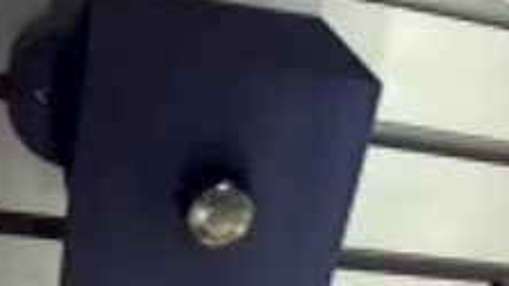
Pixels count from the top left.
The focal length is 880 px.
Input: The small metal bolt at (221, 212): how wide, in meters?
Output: 0.017 m
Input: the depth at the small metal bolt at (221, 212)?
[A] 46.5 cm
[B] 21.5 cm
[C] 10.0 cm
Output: B
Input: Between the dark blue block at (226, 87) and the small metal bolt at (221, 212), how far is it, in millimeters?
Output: 31 mm
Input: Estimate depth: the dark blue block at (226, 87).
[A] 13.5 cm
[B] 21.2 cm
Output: B
